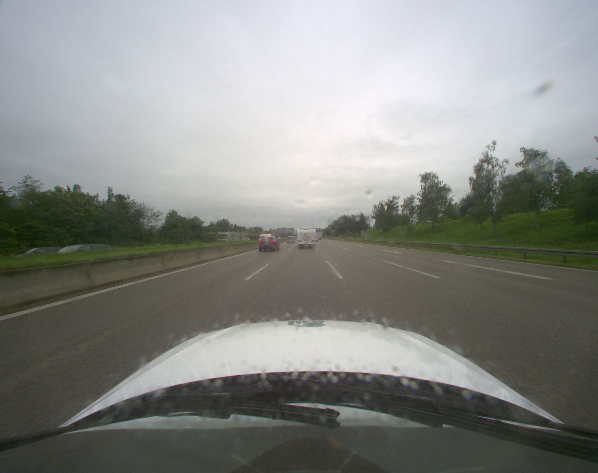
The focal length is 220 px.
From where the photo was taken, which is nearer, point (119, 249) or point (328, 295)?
point (328, 295)

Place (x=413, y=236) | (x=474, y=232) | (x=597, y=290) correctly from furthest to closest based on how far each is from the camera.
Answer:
(x=413, y=236) → (x=474, y=232) → (x=597, y=290)

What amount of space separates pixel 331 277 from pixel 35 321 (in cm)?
731

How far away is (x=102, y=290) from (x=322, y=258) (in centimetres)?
1151

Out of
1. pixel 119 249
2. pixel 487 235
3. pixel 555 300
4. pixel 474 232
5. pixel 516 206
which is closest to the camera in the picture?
pixel 555 300

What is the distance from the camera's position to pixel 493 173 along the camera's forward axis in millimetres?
28847

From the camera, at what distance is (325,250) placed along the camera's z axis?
2539 centimetres

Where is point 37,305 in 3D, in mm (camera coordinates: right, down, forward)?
(-6255, 1629, 5274)

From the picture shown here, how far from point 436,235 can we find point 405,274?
39863 mm

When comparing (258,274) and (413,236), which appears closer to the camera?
(258,274)

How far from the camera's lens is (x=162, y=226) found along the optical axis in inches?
2514

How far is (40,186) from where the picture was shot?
3279cm

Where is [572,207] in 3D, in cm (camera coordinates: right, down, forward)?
(2295, -230, 1909)

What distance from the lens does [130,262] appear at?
8555mm

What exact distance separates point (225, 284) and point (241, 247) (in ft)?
53.2

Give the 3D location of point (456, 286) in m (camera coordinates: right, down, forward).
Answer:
(4.53, 1.50, 6.60)

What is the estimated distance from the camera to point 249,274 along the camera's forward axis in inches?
369

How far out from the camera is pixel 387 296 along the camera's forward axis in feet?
18.8

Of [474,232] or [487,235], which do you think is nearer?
[487,235]

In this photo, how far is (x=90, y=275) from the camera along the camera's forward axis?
22.7 ft

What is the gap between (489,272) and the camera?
9.13 meters

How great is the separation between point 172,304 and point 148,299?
98 cm

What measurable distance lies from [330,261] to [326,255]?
3.97 meters
